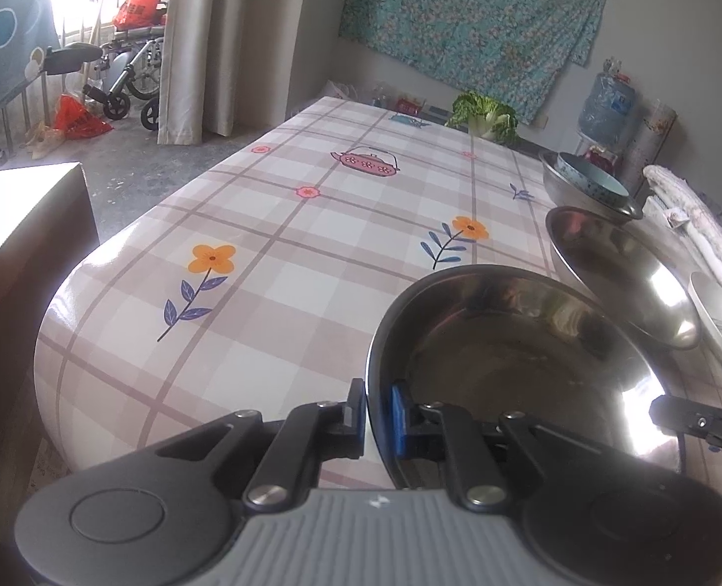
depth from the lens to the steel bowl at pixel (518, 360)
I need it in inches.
Roughly 7.7in.
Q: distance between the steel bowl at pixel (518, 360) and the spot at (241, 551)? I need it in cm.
~18.6cm
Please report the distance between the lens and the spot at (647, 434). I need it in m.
Roughly 0.146m from the viewpoint.
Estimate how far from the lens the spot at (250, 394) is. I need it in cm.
About 17.0cm from the camera.
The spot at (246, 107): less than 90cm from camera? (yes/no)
no
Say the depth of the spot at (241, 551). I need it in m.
That's 0.043m.
